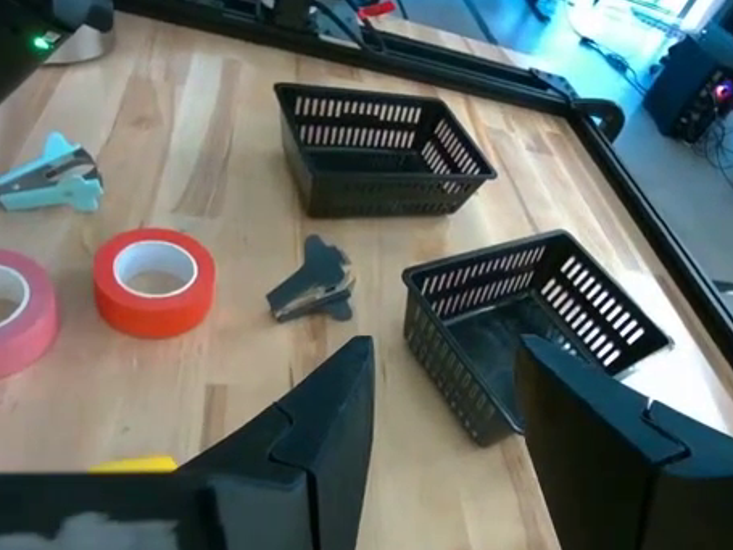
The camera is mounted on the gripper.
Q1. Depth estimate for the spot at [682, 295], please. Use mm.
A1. 461

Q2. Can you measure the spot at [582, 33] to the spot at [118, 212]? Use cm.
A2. 451.7

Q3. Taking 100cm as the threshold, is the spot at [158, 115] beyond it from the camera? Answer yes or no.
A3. no

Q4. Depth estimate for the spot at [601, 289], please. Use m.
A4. 0.359

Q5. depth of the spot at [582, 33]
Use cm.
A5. 401.3

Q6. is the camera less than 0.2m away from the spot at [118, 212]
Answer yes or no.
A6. no

